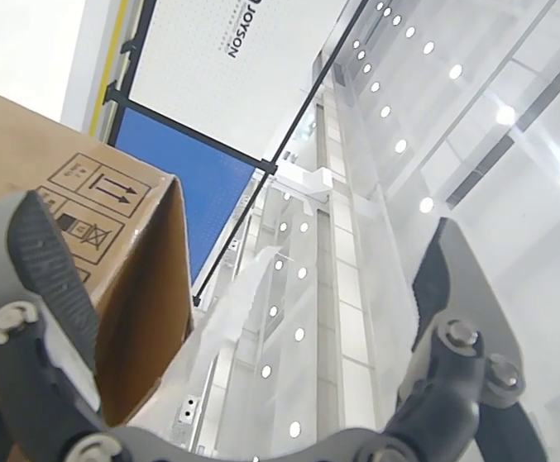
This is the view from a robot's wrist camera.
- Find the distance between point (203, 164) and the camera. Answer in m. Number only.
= 2.592
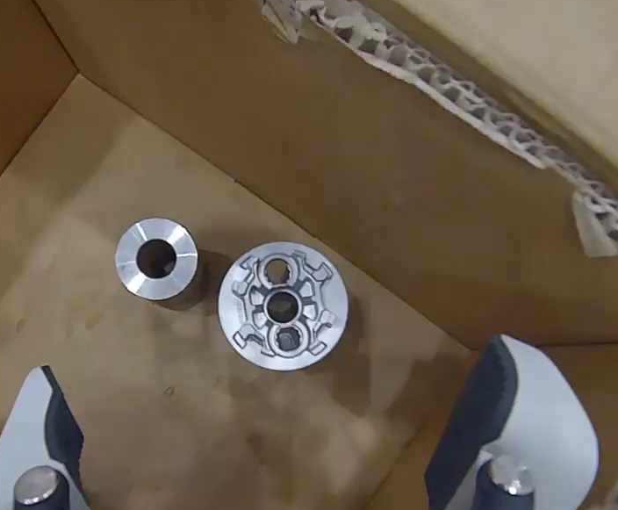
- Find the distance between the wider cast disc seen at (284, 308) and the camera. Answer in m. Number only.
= 0.186
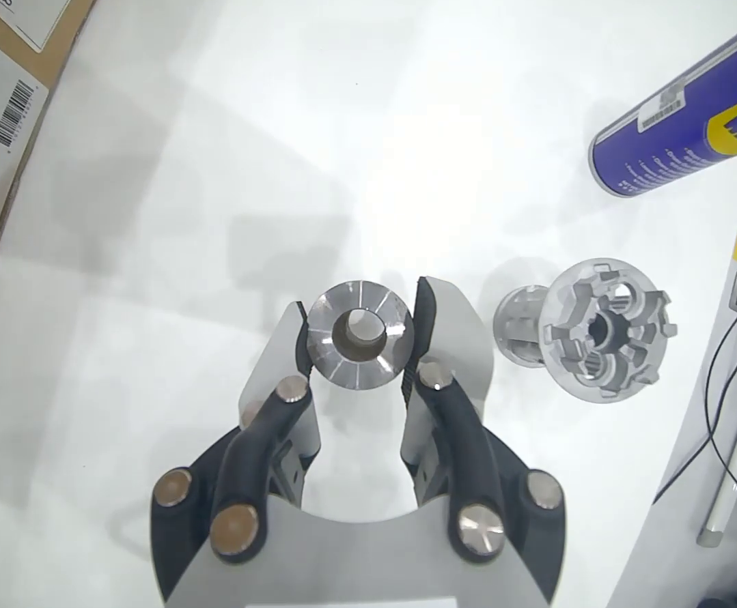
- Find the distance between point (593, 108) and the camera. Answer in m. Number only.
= 0.180
